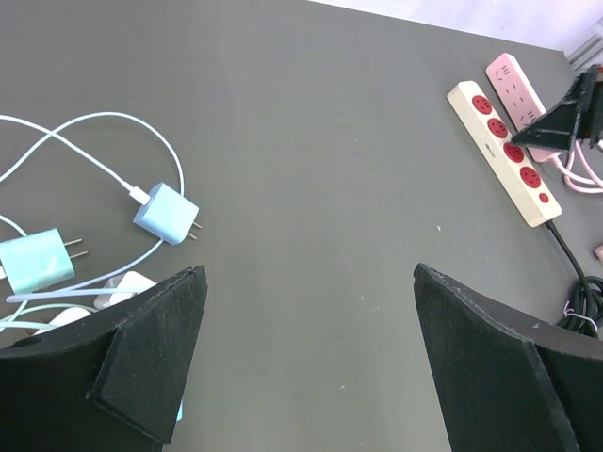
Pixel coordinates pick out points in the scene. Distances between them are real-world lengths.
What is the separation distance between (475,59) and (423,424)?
625 mm

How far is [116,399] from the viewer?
8.3 cm

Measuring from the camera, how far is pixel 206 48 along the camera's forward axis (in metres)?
0.467

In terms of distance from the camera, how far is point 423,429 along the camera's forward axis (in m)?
0.363

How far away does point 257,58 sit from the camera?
48.9 cm

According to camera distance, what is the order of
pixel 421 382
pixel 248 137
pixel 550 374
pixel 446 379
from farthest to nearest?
1. pixel 248 137
2. pixel 421 382
3. pixel 446 379
4. pixel 550 374

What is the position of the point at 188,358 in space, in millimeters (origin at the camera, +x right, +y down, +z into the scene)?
(-42, 47, 131)

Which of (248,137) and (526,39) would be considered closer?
(248,137)

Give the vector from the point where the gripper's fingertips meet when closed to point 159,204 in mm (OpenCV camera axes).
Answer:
(-130, -38, 174)

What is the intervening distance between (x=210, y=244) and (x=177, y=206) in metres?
0.053

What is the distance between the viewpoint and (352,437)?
338 millimetres

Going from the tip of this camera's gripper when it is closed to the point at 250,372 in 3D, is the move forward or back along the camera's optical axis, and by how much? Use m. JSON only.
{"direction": "forward", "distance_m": 0.182}

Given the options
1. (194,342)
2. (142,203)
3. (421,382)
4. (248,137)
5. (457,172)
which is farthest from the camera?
(457,172)

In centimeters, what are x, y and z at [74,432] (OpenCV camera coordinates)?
(-4.5, 4.0, 7.1)

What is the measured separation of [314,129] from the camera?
47.2 centimetres

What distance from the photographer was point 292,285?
1.239 ft

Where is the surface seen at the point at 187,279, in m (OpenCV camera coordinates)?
(-0.042, 0.018, 0.128)

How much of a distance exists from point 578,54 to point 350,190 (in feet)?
2.451

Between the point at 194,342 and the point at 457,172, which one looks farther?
the point at 457,172

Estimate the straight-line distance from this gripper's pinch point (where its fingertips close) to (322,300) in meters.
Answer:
0.240

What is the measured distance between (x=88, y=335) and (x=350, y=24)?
63.0cm

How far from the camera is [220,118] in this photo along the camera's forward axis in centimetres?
43.0

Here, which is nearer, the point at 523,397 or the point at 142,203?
the point at 523,397

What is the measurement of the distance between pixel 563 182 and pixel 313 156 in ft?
1.484

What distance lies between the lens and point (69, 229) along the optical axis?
327mm

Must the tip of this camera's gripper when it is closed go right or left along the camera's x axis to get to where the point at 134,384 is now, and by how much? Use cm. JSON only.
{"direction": "left", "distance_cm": 4.4}

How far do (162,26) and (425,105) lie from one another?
38.7 cm
